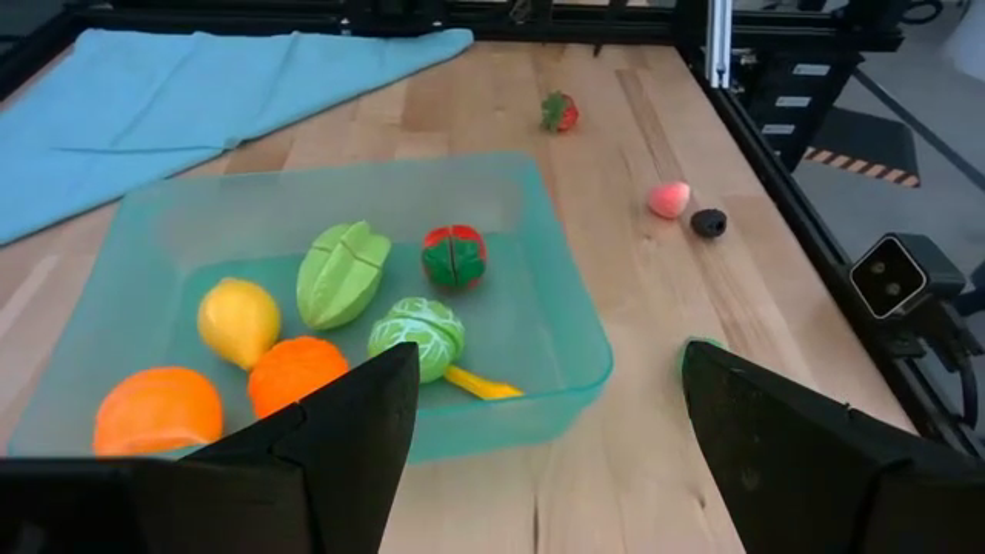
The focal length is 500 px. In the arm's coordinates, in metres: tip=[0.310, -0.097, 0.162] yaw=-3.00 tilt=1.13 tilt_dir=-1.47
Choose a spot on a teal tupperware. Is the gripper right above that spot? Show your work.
Teal tupperware: pixel (570, 333)
Where the gripper would land: below the image
Gap right in the image ≈ 0.041 m
Gap up in the image ≈ 0.114 m
Image right, in the arm's axes = (cos(yaw), sin(yaw)) = (cos(-3.00), sin(-3.00)) = (-0.990, -0.141)
Image up, in the arm's axes = (-sin(yaw), cos(yaw)) = (0.141, -0.990)
Move = gap right × image right + gap up × image up = 0.041 × (-0.990, -0.141) + 0.114 × (0.141, -0.990) = (-0.025, -0.119) m
Target = tip + move = (0.310, -0.097) + (-0.025, -0.119) = (0.285, -0.216) m
Length of the move = √((-0.025)² + (-0.119)²) = 0.122 m
Lined up (within 0.02 m)? 0.122 ≥ 0.02, so no
